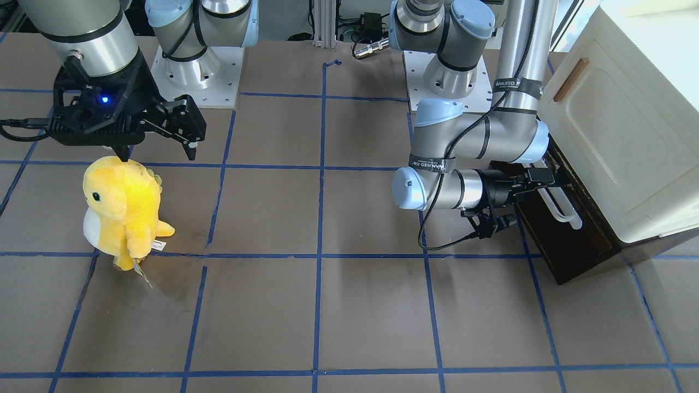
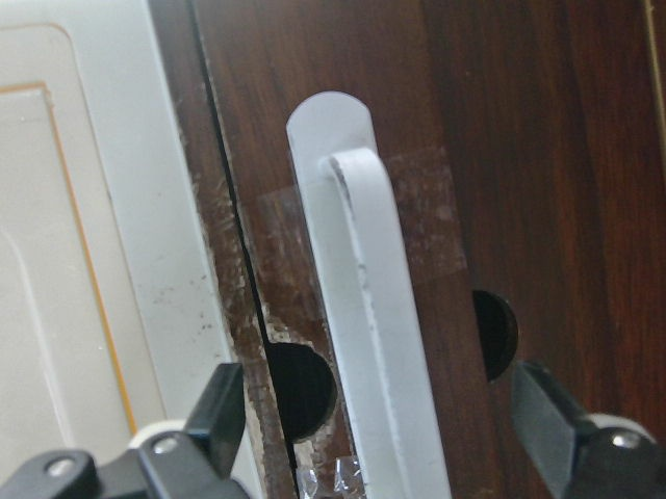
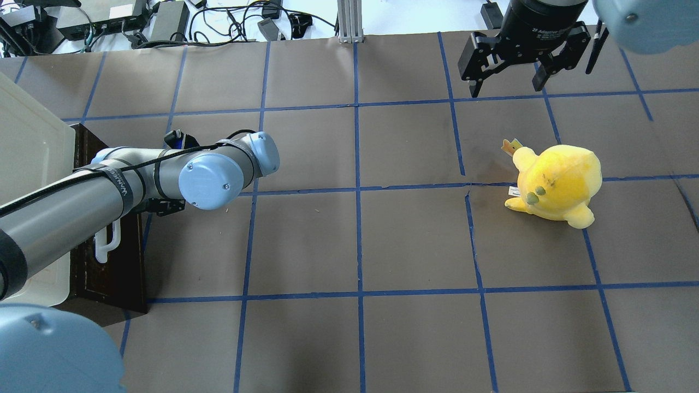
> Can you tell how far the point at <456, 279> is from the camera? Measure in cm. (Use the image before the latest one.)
18.2 centimetres.
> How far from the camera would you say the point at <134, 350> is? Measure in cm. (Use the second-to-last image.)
17.5 centimetres.
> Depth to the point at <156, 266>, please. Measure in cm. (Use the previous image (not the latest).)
17.4 centimetres.
